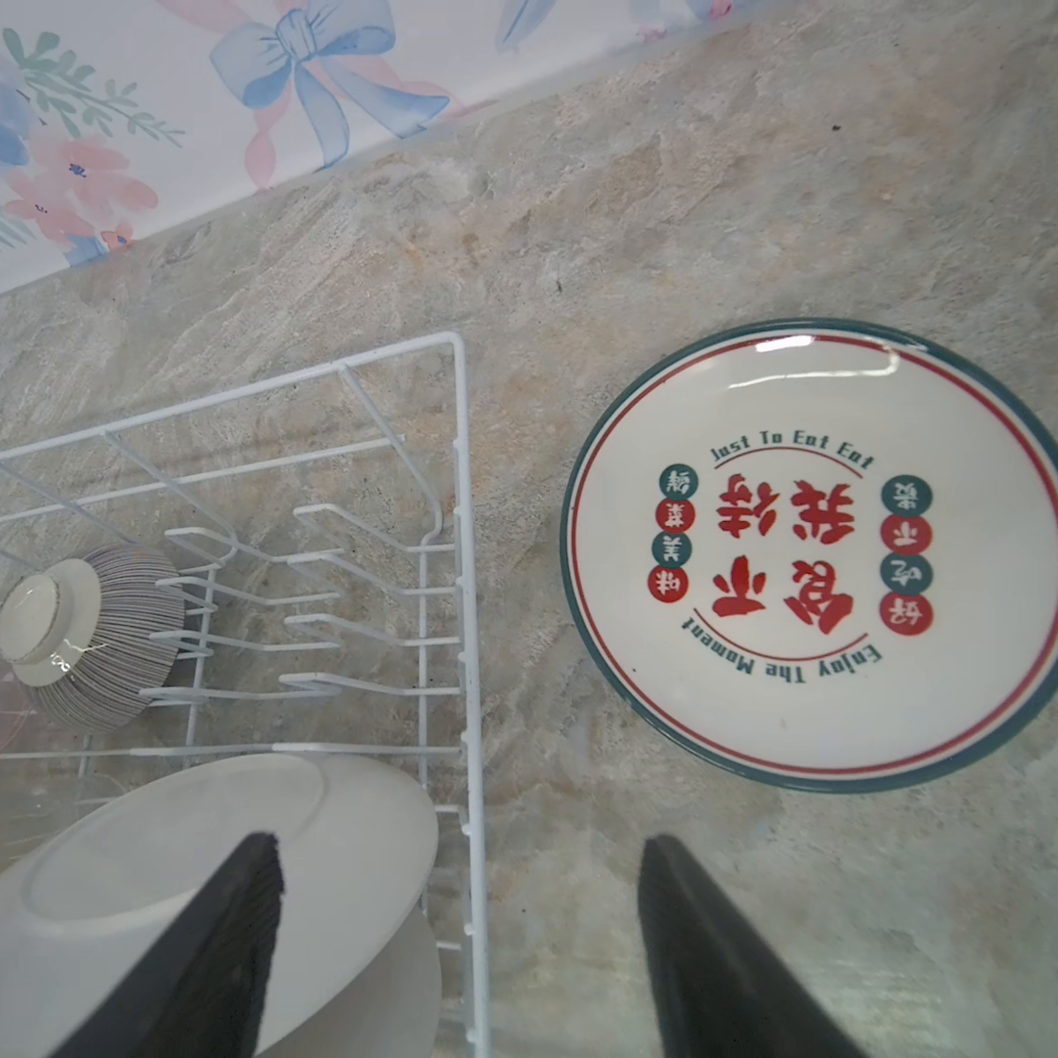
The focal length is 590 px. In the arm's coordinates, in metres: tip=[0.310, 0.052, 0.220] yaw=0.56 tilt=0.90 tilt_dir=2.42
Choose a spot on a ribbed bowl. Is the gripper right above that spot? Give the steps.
Ribbed bowl: pixel (94, 699)
Going straight down, the gripper lands at: (606, 810)
Gap right in the picture ≈ -0.272 m
Gap up in the picture ≈ 0.055 m
Picture right, in the arm's axes = (cos(yaw), sin(yaw)) = (cos(0.56), sin(0.56)) = (0.847, 0.531)
Picture up, in the arm's axes = (-sin(yaw), cos(yaw)) = (-0.531, 0.847)
Move = gap right × picture right + gap up × picture up = -0.272 × (0.847, 0.531) + 0.055 × (-0.531, 0.847) = (-0.260, -0.098) m
Target = tip + move = (0.310, 0.052) + (-0.260, -0.098) = (0.050, -0.046) m
Distance to move = √((-0.260)² + (-0.098)²) = 0.278 m
Lined up (within 0.02 m)? 0.278 ≥ 0.02, so no
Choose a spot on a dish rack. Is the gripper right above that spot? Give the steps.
Dish rack: pixel (294, 482)
Going straight down, the gripper lands at: (606, 810)
Gap right in the picture ≈ -0.189 m
Gap up in the picture ≈ 0.190 m
Picture right, in the arm's axes = (cos(yaw), sin(yaw)) = (cos(0.56), sin(0.56)) = (0.847, 0.531)
Picture up, in the arm's axes = (-sin(yaw), cos(yaw)) = (-0.531, 0.847)
Move = gap right × picture right + gap up × picture up = -0.189 × (0.847, 0.531) + 0.190 × (-0.531, 0.847) = (-0.261, 0.061) m
Target = tip + move = (0.310, 0.052) + (-0.261, 0.061) = (0.049, 0.113) m
Distance to move = √((-0.261)² + 0.061²) = 0.268 m
Lined up (within 0.02 m)? 0.268 ≥ 0.02, so no
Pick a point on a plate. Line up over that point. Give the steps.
Plate: pixel (830, 526)
Going straight down, the gripper lands at: (606, 810)
Gap right in the picture ≈ 0.112 m
Gap up in the picture ≈ 0.111 m
Picture right, in the arm's axes = (cos(yaw), sin(yaw)) = (cos(0.56), sin(0.56)) = (0.847, 0.531)
Picture up, in the arm's axes = (-sin(yaw), cos(yaw)) = (-0.531, 0.847)
Move = gap right × picture right + gap up × picture up = 0.112 × (0.847, 0.531) + 0.111 × (-0.531, 0.847) = (0.036, 0.153) m
Target = tip + move = (0.310, 0.052) + (0.036, 0.153) = (0.346, 0.205) m
Distance to move = √(0.036² + 0.153²) = 0.157 m
Lined up before moving (within 0.02 m)? 0.157 ≥ 0.02, so no
